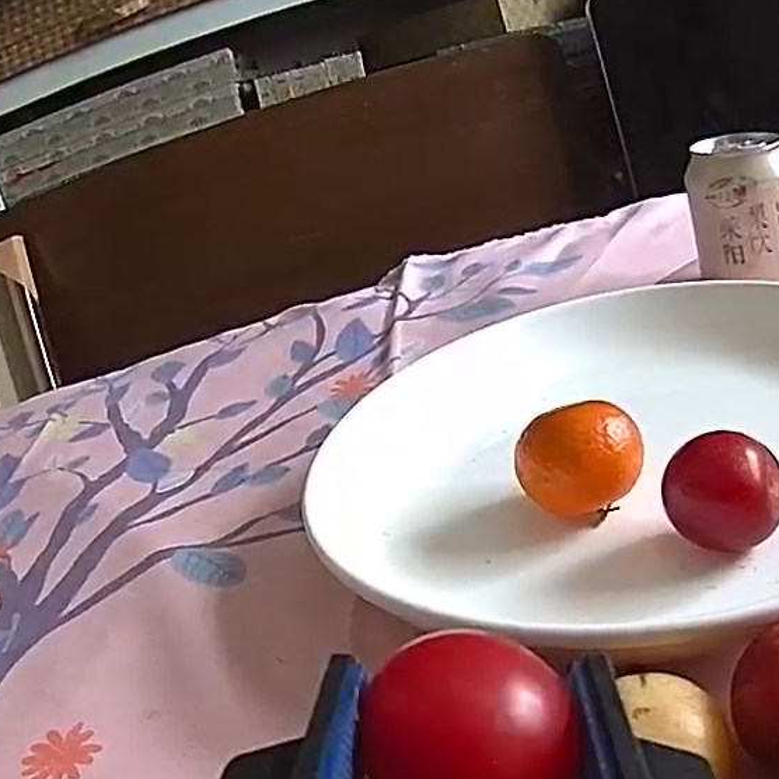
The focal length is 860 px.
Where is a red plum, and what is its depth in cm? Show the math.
Position in the image: (722, 491)
Edges: (701, 548), (746, 436)
Span in the image = sqrt((746 - 701)^2 + (548 - 436)^2) = 121 px
True span ≈ 3.7 cm
Depth = focal length * true span / span in the image = 860 * 3.7 / 121 = 26.3 cm
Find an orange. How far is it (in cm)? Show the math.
Position in the image: (579, 460)
Edges: (533, 503), (624, 412)
Span in the image = sqrt((624 - 533)^2 + (503 - 412)^2) = 129 px
True span ≈ 4.4 cm
Depth = focal length * true span / span in the image = 860 * 4.4 / 129 = 29.3 cm
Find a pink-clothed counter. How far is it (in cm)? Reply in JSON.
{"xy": [28, 614], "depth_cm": 35.6}
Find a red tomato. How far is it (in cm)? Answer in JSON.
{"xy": [470, 736], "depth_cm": 10.4}
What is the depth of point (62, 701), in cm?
29.4
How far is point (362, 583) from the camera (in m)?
0.252
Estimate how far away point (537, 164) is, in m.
1.165
